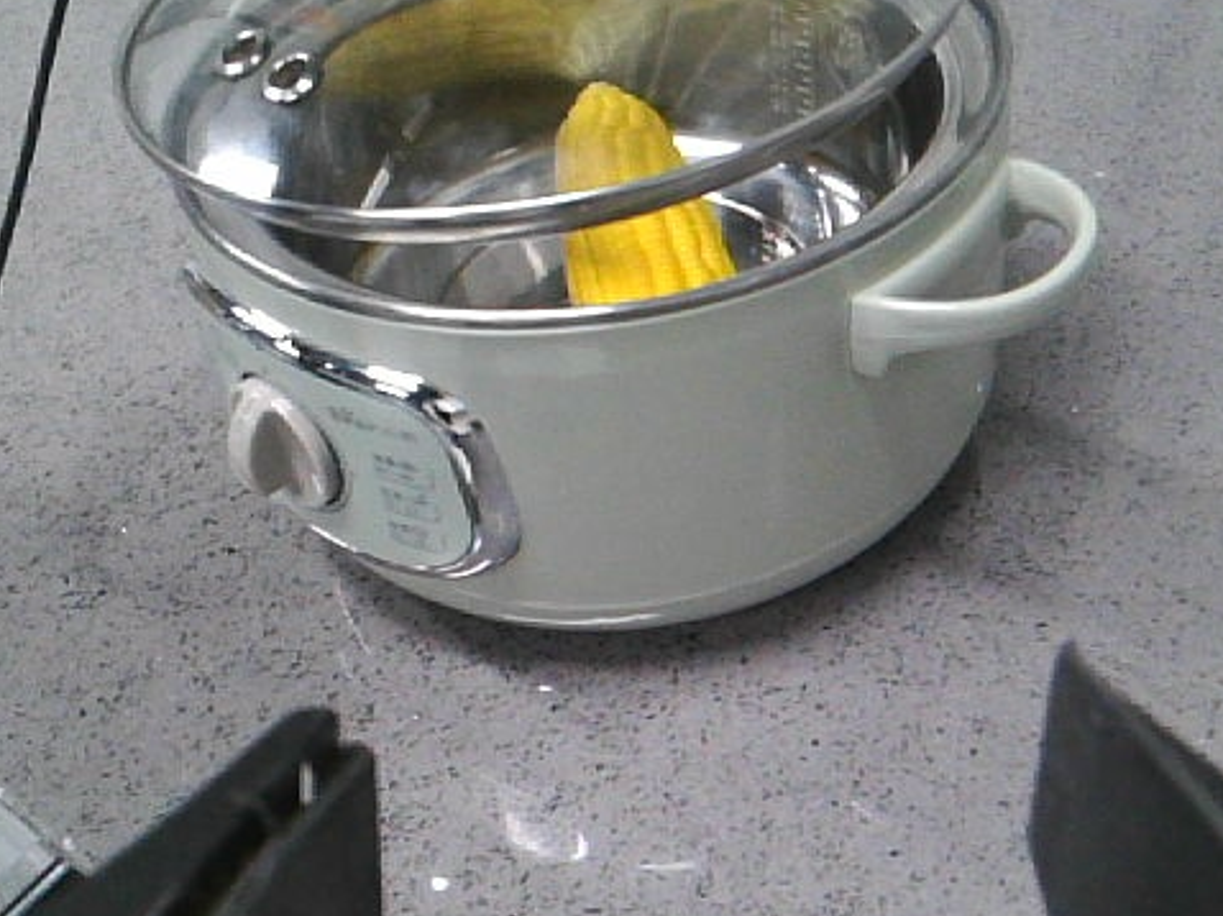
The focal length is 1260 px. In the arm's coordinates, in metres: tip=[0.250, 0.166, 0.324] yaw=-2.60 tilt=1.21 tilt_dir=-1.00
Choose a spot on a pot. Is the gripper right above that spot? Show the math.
Pot: at (536, 459)
Spot straight below the gripper: below the image
Error right in the image ≈ -0.047 m
Error up in the image ≈ 0.164 m
Image right, in the arm's axes = (cos(yaw), sin(yaw)) = (cos(-2.60), sin(-2.60)) = (-0.857, -0.516)
Image up, in the arm's axes = (-sin(yaw), cos(yaw)) = (0.516, -0.857)
Move = error right · image right + error up · image up = -0.047 · (-0.857, -0.516) + 0.164 · (0.516, -0.857) = (0.125, -0.116) m
Target = tip + move = (0.250, 0.166) + (0.125, -0.116) = (0.375, 0.050) m
Length of the move = √(0.125² + (-0.116)²) = 0.171 m
Lined up (within 0.02 m)? 0.171 ≥ 0.02, so no
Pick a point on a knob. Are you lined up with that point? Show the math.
Knob: at (280, 454)
Spot straight below the gripper: below the image
Error right in the image ≈ -0.118 m
Error up in the image ≈ 0.181 m
Image right, in the arm's axes = (cos(yaw), sin(yaw)) = (cos(-2.60), sin(-2.60)) = (-0.857, -0.516)
Image up, in the arm's axes = (-sin(yaw), cos(yaw)) = (0.516, -0.857)
Move = error right · image right + error up · image up = -0.118 · (-0.857, -0.516) + 0.181 · (0.516, -0.857) = (0.195, -0.094) m
Target = tip + move = (0.250, 0.166) + (0.195, -0.094) = (0.445, 0.072) m
Length of the move = √(0.195² + (-0.094)²) = 0.216 m
Lined up (within 0.02 m)? 0.216 ≥ 0.02, so no
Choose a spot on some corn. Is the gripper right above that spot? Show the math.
Corn: at (615, 139)
Spot straight below the gripper: below the image
Error right in the image ≈ -0.030 m
Error up in the image ≈ 0.307 m
Image right, in the arm's axes = (cos(yaw), sin(yaw)) = (cos(-2.60), sin(-2.60)) = (-0.857, -0.516)
Image up, in the arm's axes = (-sin(yaw), cos(yaw)) = (0.516, -0.857)
Move = error right · image right + error up · image up = -0.030 · (-0.857, -0.516) + 0.307 · (0.516, -0.857) = (0.184, -0.248) m
Target = tip + move = (0.250, 0.166) + (0.184, -0.248) = (0.434, -0.082) m
Length of the move = √(0.184² + (-0.248)²) = 0.309 m
Lined up (within 0.02 m)? 0.309 ≥ 0.02, so no
